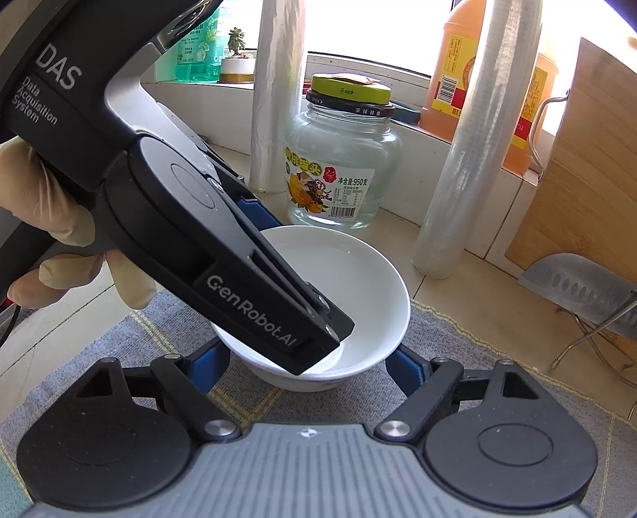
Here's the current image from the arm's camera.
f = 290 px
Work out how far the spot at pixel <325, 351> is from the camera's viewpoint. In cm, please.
9.0

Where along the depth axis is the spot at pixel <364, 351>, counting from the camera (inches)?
5.9

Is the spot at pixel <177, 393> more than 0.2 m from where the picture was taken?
No.

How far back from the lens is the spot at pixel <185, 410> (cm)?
6.2

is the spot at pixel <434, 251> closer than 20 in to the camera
Yes.

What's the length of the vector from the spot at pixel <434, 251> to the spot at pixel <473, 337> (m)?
0.087

